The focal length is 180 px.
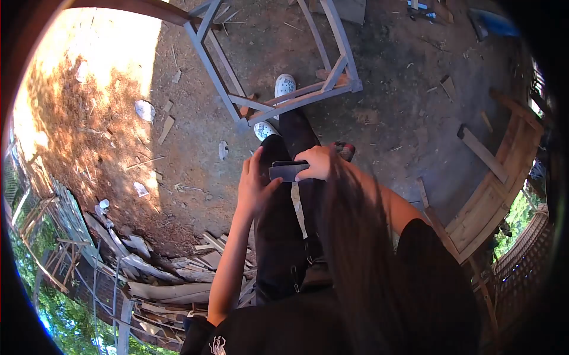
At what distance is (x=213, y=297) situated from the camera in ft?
0.895

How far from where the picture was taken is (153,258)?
1.705 meters

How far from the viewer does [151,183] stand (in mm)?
1094

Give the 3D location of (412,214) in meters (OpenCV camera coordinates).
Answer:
(0.222, 0.057, 0.251)

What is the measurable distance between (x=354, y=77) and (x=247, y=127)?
0.348 metres

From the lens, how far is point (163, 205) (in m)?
1.248

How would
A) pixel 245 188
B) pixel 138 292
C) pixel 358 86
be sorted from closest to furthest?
pixel 245 188 < pixel 358 86 < pixel 138 292

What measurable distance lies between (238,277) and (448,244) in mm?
1807

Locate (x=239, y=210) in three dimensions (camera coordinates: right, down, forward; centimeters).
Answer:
(-8.4, 5.7, 34.5)

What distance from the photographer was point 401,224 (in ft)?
0.825

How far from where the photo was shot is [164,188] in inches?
44.61

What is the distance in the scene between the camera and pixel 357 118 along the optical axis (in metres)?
0.963

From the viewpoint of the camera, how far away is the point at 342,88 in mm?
464

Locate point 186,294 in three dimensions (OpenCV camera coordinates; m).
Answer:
(-1.160, 1.363, 1.653)

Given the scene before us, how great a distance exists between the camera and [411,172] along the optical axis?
1.261m

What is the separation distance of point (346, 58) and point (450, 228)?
87.19 inches

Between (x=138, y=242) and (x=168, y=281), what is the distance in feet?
2.349

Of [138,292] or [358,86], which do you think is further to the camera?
[138,292]

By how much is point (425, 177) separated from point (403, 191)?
0.929 feet

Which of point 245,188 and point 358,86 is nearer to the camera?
point 245,188

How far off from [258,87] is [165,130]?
0.598 meters

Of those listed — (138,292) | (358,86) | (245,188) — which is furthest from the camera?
(138,292)
